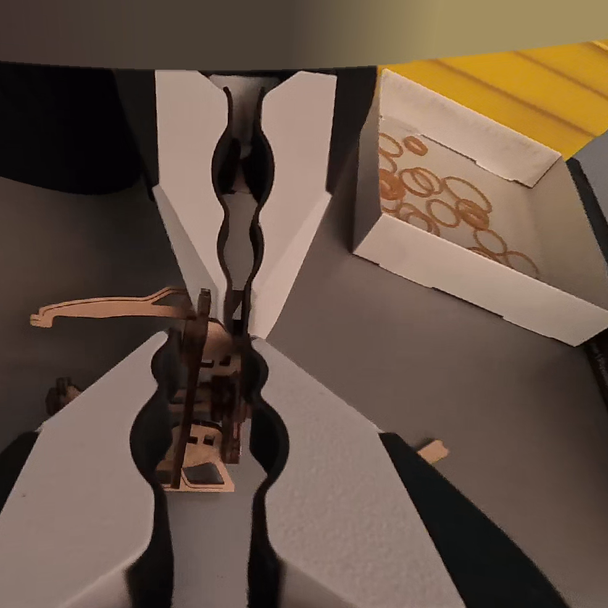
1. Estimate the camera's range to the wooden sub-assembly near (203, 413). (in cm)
16.0 cm
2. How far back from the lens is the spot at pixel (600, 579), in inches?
9.9 in
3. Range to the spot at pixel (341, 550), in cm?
6.9 cm
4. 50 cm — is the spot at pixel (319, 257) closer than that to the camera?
Yep
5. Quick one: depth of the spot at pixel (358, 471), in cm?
8.5 cm
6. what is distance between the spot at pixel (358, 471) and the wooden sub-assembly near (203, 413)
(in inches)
3.4 in
